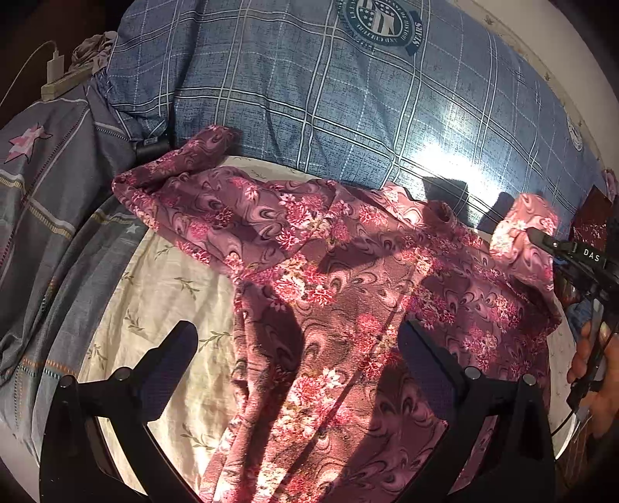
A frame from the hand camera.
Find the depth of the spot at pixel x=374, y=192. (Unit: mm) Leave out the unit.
321
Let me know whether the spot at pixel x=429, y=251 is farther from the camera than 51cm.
nope
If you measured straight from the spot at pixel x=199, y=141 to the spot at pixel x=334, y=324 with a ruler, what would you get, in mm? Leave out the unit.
300
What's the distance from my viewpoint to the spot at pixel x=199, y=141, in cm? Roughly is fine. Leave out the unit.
30
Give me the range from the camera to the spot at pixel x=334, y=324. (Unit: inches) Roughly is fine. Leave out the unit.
7
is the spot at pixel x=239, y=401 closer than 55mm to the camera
nope
